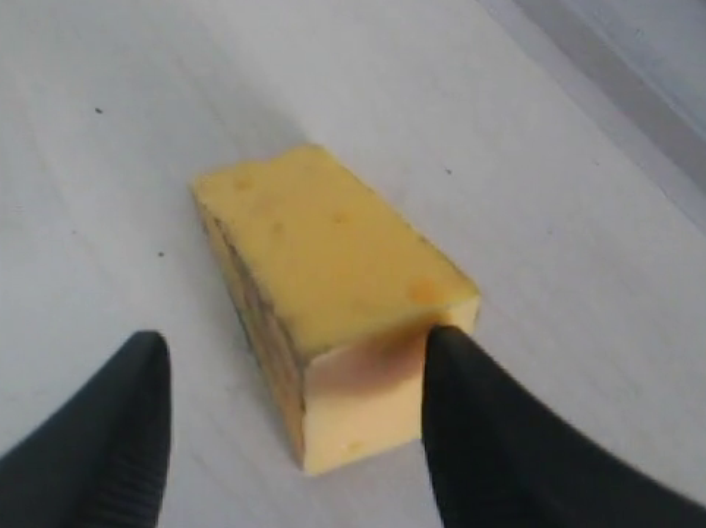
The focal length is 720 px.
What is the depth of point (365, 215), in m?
0.14
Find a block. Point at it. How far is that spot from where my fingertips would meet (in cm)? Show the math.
Where the fingertips would meet: at (299, 377), depth ≈ 12.0 cm
Block: at (340, 290), depth ≈ 12.1 cm
Ahead = object depth - fingertip depth = 12.1 - 12.0 = 0.1 cm
Right of the fingertips ≈ 0.7 cm
Down from the fingertips ≈ -1.4 cm
Straight-line distance = √(ahead² + right² + down²) = √(0.1² + 0.7² + (-1.4)²) = 1.6 cm
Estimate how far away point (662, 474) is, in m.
0.16
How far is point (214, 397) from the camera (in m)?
0.15
